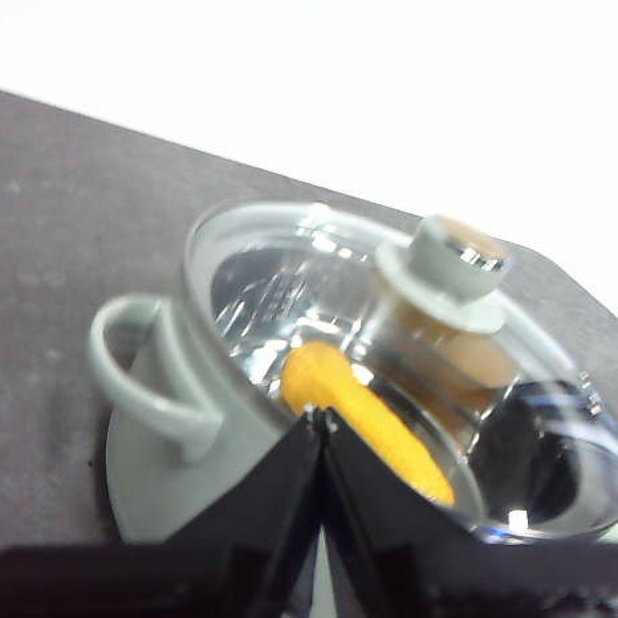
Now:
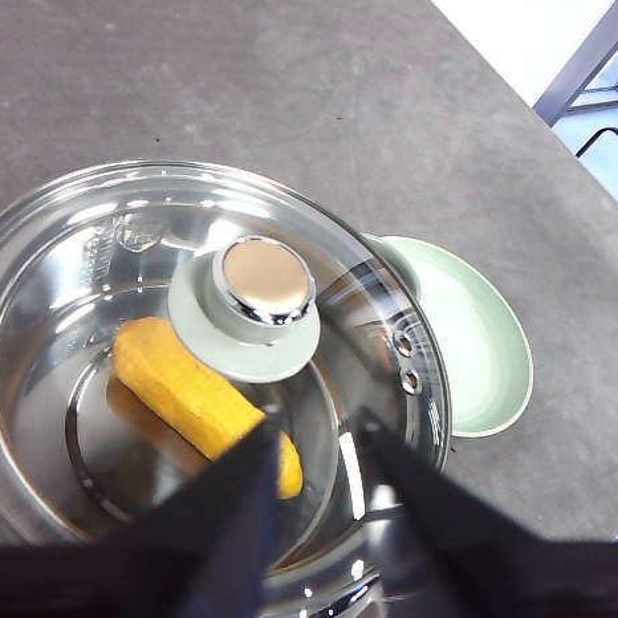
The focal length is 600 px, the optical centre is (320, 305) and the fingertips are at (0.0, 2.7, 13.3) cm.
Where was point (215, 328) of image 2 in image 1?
[420, 279]
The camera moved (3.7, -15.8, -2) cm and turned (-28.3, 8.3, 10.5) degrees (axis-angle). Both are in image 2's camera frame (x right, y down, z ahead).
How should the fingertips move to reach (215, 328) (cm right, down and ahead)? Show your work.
In image 1: (420, 279)
Lens distortion: small
With the camera's turn undone = (420, 279) rotated by (28.3, -8.3, -10.5) degrees = (302, -62)
Disparity in y = -62 - 328 = -390 px
Pixels from centre = -62 - 305 = -367 px
Depth = (focal length * move down - pixels from centre * move ahead) / disparity = (600 * (-15.8) - (-367) * (-2)) / (-390) = (-9480 - 734) / (-390) = -10214 / (-390) = 26.2 cm
Right of the camera = (x - centre x) * depth / focal length = (215 - 320) * 26.2 / 600 = -4.6 cm
Down from the camera = (y - centre y) * depth / focal length = (328 - 305) * 26.2 / 600 = 1.0 cm
From the fingertips = (right, down, depth) - fingertips = (-4.6, 1.0, 26.2) - (0.0, 2.7, 13.3) = (-4.6, -1.7, 12.9) cm
Between the fingers? no
